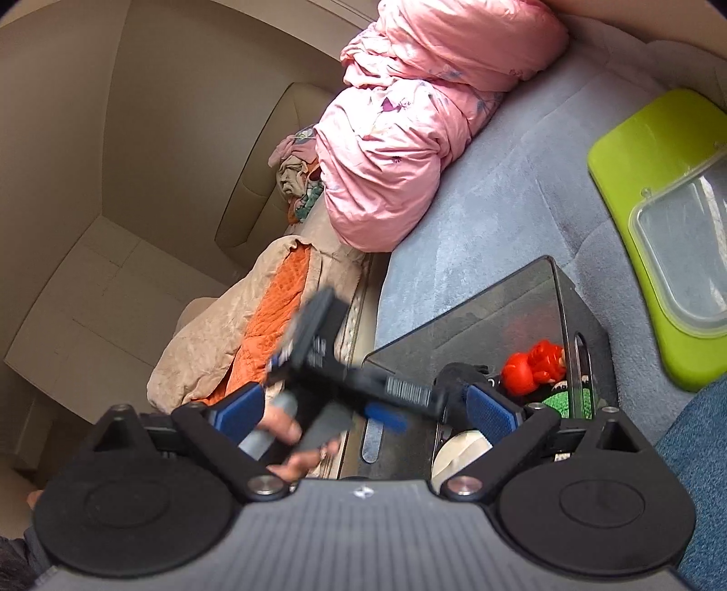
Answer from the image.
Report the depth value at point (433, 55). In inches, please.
I'd estimate 24.6 inches.
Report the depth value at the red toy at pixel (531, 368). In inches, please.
I'd estimate 13.8 inches.
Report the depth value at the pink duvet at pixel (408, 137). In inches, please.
I'd estimate 27.2 inches.
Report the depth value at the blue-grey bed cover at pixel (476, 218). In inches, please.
I'd estimate 24.8 inches.
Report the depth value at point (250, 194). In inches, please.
I'd estimate 91.5 inches.
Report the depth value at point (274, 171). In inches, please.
I'd estimate 76.3 inches.
